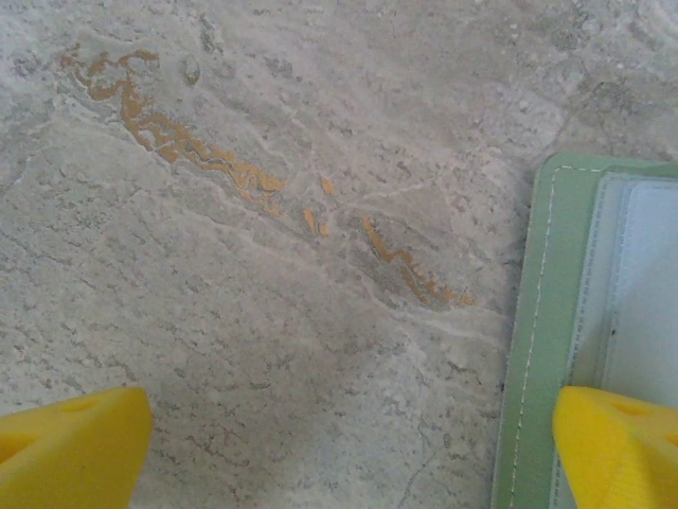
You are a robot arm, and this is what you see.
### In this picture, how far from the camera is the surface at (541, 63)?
10.0 cm.

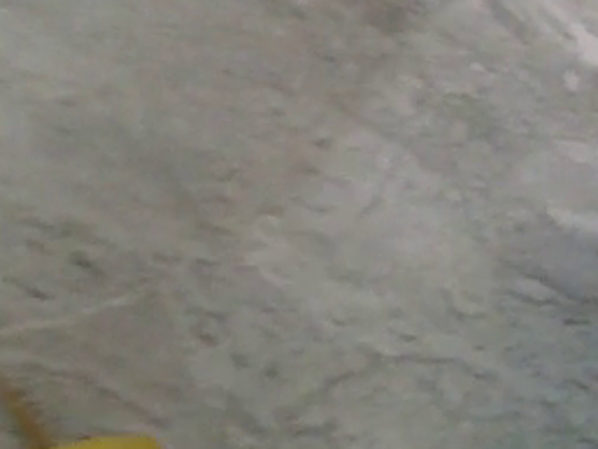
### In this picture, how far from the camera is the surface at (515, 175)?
12.6 cm.

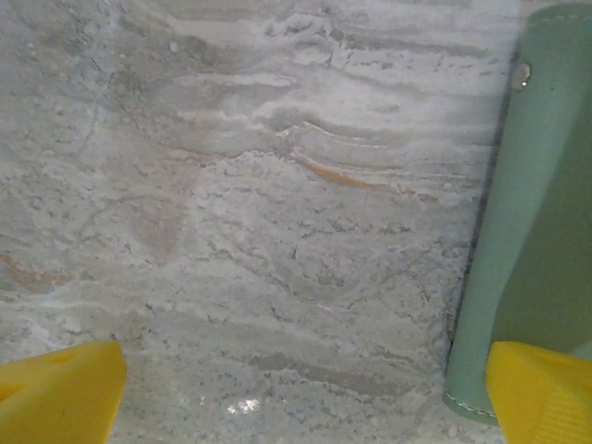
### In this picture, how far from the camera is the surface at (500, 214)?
9.0 cm.

